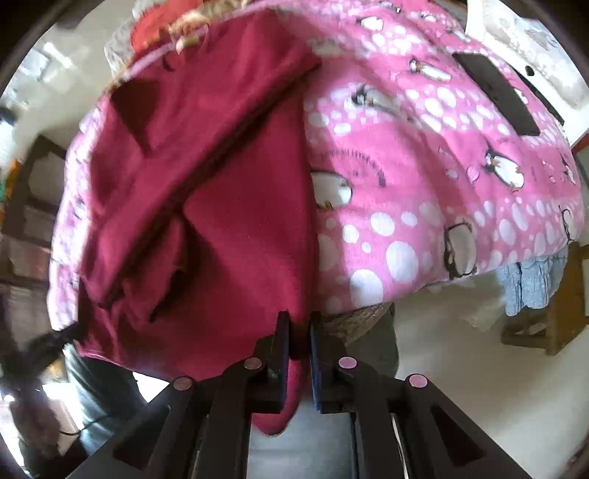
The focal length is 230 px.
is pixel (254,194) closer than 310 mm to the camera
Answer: yes
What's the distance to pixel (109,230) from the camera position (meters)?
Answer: 0.178 m
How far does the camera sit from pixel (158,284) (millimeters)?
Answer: 157 mm
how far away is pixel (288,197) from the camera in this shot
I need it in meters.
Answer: 0.140 m
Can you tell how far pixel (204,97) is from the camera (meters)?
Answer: 0.201 m
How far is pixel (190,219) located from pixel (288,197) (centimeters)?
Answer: 7.9 cm
